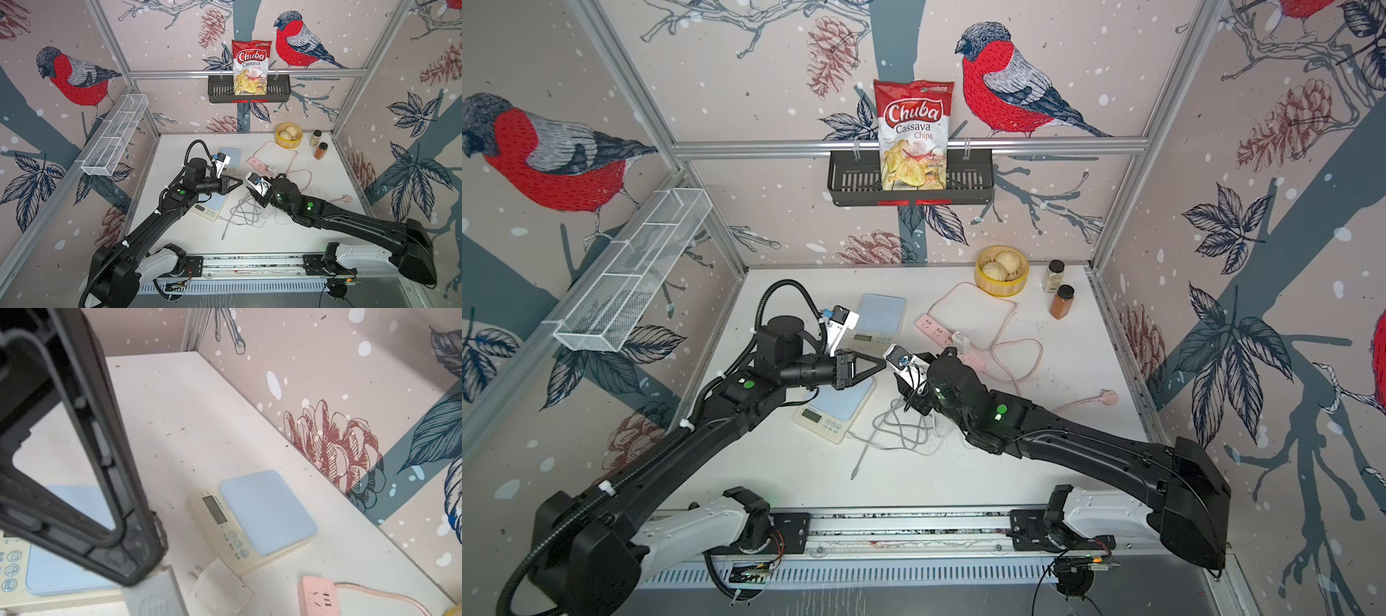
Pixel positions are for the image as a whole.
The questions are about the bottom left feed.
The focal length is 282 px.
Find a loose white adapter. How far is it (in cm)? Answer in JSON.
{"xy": [222, 591], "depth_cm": 30.2}
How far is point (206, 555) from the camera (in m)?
0.38
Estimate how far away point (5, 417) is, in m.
0.08
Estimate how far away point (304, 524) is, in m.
0.43
